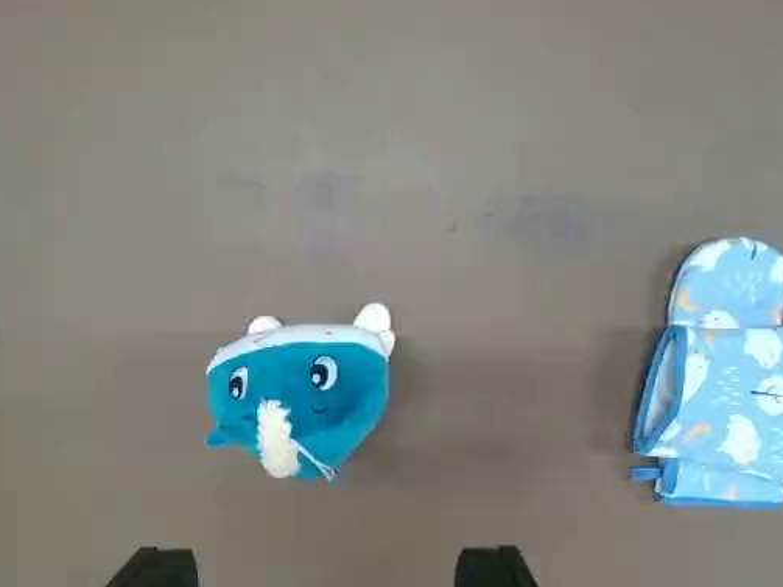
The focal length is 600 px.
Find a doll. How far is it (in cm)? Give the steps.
Pixel: (299, 399)
Edges: (207, 396), (389, 390)
Apparent size = √((389 − 207)² + (396 − 390)²) = 182 px
Physical size ≈ 13.6 cm
Depth = focal length × physical size ÷ apparent size = 600 × 13.6 ÷ 182 = 44.8 cm
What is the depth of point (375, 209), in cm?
56.4
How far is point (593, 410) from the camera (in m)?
0.600
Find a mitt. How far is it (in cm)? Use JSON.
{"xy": [746, 391], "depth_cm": 55.9}
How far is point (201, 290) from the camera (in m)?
0.580
